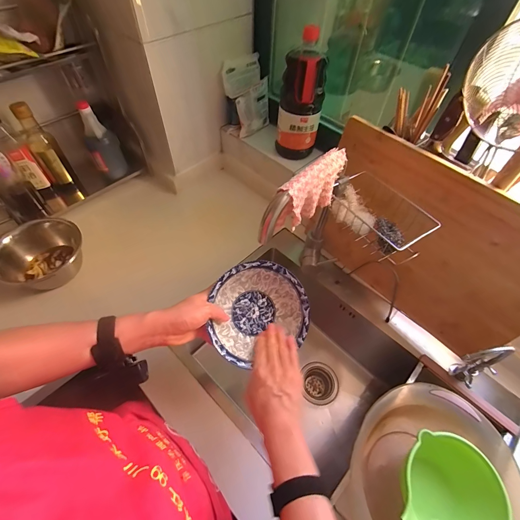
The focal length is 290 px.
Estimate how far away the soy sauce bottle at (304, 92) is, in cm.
72.7
